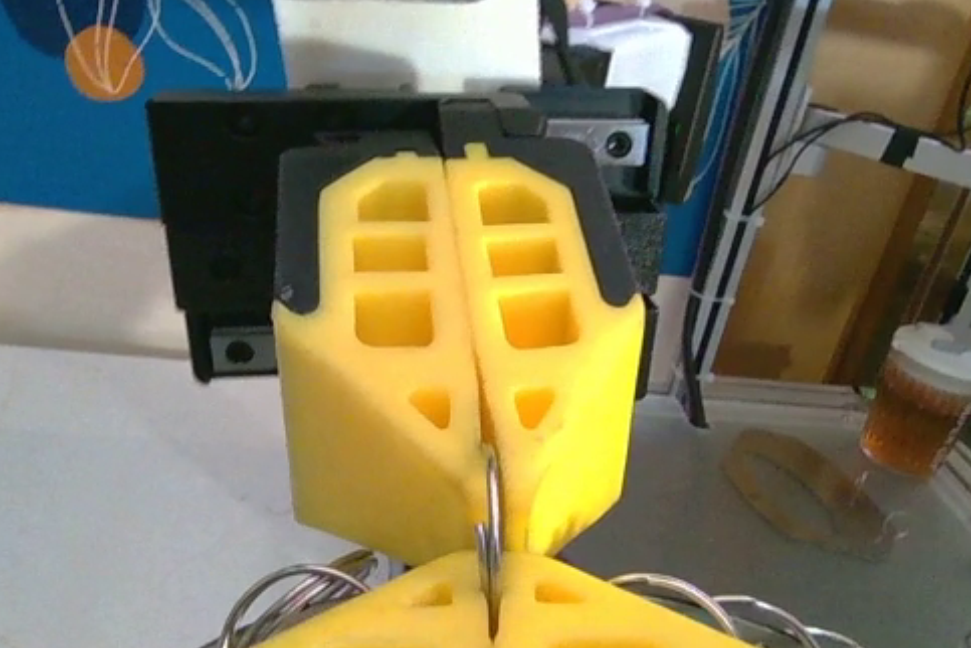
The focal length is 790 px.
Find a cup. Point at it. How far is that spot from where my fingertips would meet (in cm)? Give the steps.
Where the fingertips would meet: pixel (496, 595), depth: about 9.4 cm
Cup: pixel (939, 371), depth: about 68.7 cm
Ahead = object depth - fingertip depth = 68.7 - 9.4 = 59.3 cm
Right of the fingertips: about 39.8 cm
Down from the fingertips: about 2.7 cm
Total distance = sqrt(ahead^2 + right^2 + down^2) = sqrt(59.3^2 + 39.8^2 + 2.7^2) = 71.5 cm
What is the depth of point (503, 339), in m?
0.102
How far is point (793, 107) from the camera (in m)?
0.676
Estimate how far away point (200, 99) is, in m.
0.136
